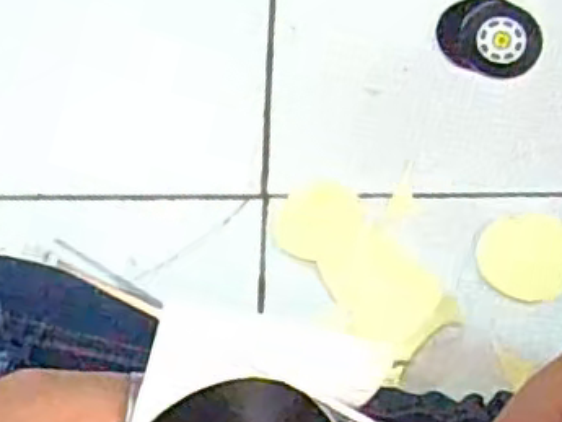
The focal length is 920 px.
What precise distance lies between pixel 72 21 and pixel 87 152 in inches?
3.42

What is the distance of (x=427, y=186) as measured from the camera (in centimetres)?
51.4

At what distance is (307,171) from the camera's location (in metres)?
0.524

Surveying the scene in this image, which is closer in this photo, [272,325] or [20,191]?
[272,325]

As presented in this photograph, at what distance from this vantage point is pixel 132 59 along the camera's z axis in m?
0.572

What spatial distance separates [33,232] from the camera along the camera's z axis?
1.689 ft

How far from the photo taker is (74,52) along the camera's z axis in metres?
0.578

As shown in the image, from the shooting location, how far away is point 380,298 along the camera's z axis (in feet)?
1.607

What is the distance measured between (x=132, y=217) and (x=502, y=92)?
0.731 ft

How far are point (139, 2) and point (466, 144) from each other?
22.3 cm

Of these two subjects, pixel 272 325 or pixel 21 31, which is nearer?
pixel 272 325

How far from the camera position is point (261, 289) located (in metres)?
0.506

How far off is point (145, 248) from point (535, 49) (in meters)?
0.251

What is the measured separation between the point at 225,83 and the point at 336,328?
164 mm

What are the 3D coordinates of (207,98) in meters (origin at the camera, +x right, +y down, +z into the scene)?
(-0.043, -0.067, 0.555)

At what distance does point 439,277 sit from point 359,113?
0.361 feet

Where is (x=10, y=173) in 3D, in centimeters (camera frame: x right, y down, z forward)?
(-15.6, -2.2, 55.7)

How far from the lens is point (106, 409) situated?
0.601 feet

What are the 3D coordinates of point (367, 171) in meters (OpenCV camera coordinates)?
(0.049, -0.022, 0.521)

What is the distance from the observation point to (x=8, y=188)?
55.3 centimetres

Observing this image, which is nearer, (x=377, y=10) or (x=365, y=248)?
(x=365, y=248)
